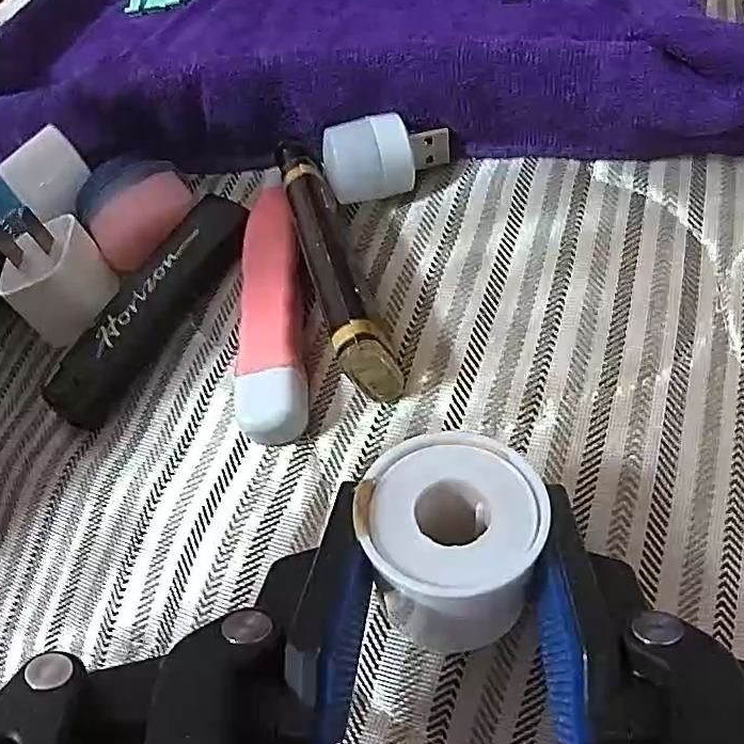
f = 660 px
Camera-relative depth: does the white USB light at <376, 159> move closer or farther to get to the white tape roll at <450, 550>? Closer
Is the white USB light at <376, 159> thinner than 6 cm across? Yes
